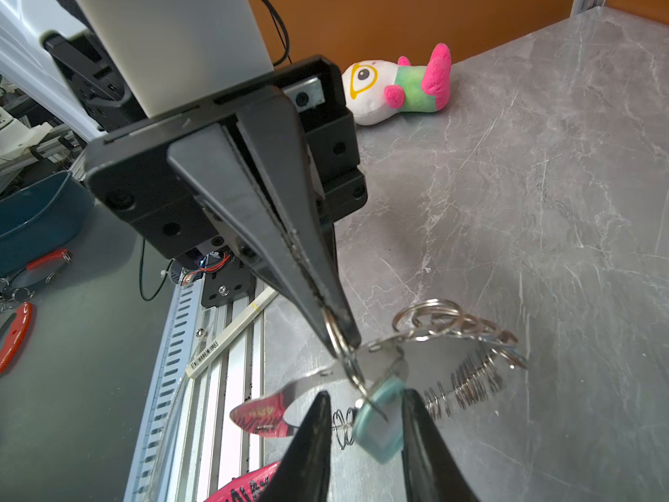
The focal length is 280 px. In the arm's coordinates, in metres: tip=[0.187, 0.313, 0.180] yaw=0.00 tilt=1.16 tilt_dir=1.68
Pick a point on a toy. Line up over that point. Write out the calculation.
Toy: at (388, 88)
Going straight down, the gripper lands at: (369, 405)
Offset right in the picture: about 0.005 m
Offset up in the picture: about 0.425 m
Picture right, in the arm's axes = (cos(yaw), sin(yaw)) = (cos(0.00), sin(0.00)) = (1.000, 0.000)
Picture up, in the arm's axes = (-sin(yaw), cos(yaw)) = (0.000, 1.000)
Move = offset right * picture right + offset up * picture up = 0.005 * (1.000, 0.000) + 0.425 * (0.000, 1.000) = (0.005, 0.425) m
Target = tip + move = (0.187, 0.313) + (0.005, 0.425) = (0.192, 0.738) m
Length of the move = sqrt(0.005^2 + 0.425^2) = 0.425 m
Lined up already (within 0.02 m)? 0.425 >= 0.02, so no
